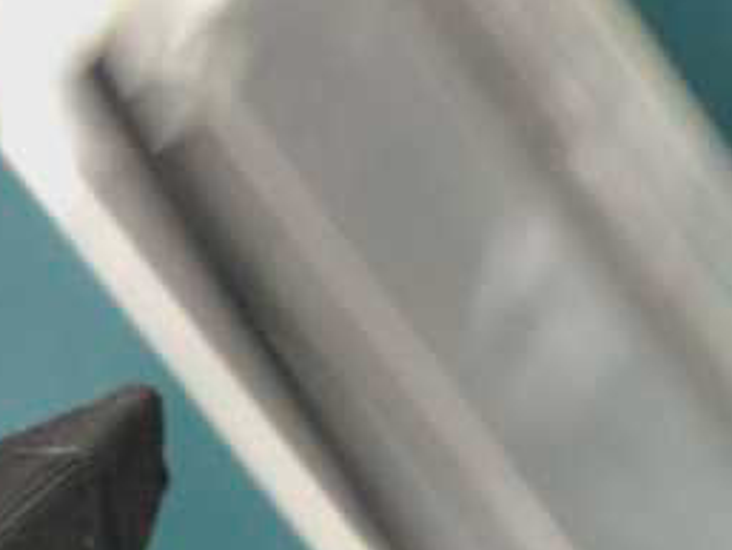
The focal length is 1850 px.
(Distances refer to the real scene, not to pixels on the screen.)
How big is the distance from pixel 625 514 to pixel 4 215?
8.0 cm

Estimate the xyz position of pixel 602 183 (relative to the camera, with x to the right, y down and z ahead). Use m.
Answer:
(0.026, -0.010, 0.204)

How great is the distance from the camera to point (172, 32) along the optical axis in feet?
0.637

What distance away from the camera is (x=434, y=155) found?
0.200m

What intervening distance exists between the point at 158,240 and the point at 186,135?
1.1 centimetres

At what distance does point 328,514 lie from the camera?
201mm

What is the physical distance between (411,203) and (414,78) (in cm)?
1.3

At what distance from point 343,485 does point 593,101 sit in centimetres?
5.0

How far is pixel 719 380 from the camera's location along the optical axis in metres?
0.208

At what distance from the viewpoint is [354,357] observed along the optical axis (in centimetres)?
19.9

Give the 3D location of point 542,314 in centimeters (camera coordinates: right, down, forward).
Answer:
(1.9, 0.4, 20.3)

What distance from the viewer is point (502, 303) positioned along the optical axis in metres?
0.202

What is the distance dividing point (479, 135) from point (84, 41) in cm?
4.3

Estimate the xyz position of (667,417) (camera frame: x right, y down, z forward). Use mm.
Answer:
(34, 16, 207)

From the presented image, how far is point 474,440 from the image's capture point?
202 millimetres

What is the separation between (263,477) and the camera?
224mm

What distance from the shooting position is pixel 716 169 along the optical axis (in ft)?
0.676
